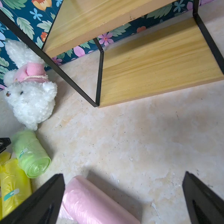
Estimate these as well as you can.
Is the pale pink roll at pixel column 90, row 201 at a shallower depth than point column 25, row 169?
yes

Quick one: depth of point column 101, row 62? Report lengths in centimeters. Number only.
40.2

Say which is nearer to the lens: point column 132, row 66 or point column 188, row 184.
point column 188, row 184

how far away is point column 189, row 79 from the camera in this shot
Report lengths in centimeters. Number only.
24.9

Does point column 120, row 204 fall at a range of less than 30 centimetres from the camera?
yes

